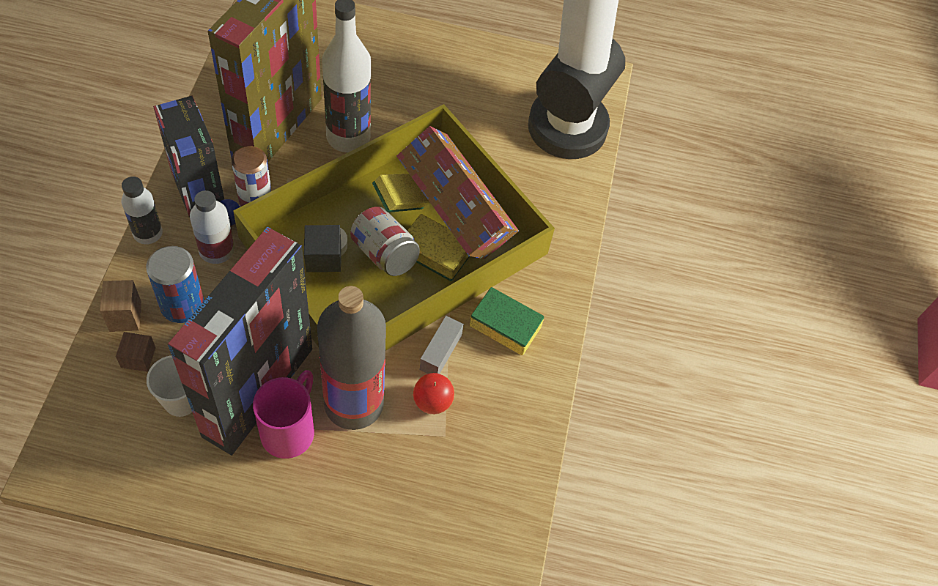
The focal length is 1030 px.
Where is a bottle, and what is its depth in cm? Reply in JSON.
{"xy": [346, 83], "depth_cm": 160.8}
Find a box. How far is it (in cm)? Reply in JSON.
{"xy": [456, 193], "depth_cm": 157.4}
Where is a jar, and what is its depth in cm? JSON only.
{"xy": [385, 241], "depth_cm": 155.5}
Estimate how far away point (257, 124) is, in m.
1.629
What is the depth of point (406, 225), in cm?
168.5
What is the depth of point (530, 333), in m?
1.568
